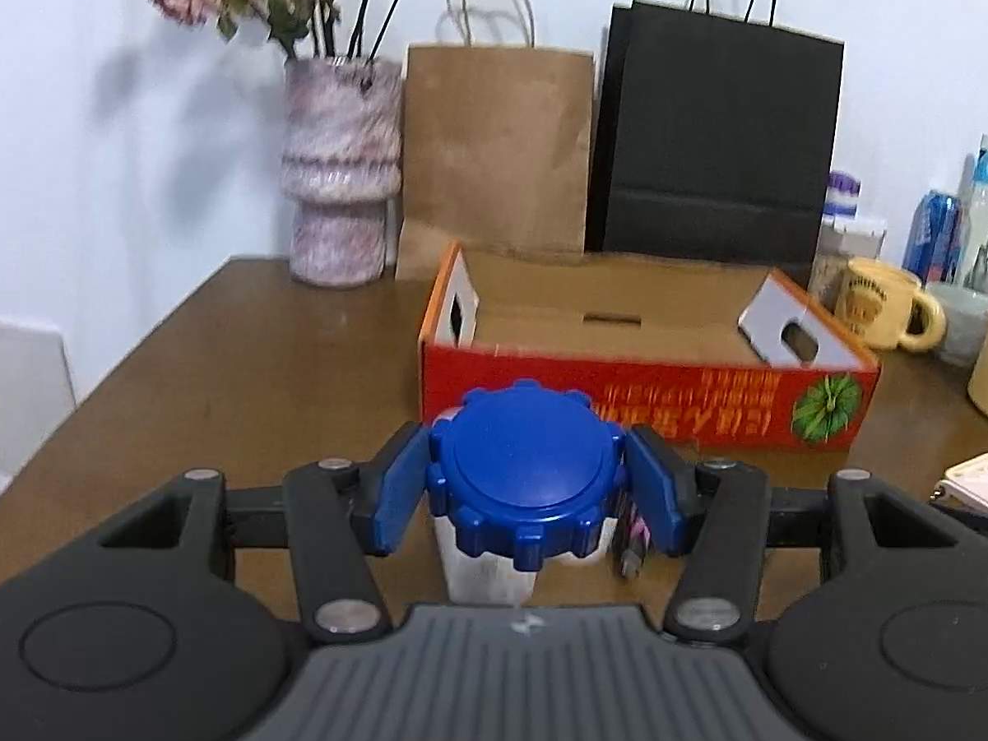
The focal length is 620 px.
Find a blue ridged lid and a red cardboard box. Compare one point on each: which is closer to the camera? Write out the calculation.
Blue ridged lid: at (526, 474), depth: about 13.2 cm
Red cardboard box: at (636, 340), depth: about 58.4 cm
Depths: 13.2 < 58.4
Closer to the camera: blue ridged lid
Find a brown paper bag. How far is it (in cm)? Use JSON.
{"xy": [498, 121], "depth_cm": 64.0}
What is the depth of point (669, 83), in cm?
59.1
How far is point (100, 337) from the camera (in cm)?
75.7
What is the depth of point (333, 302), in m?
0.596
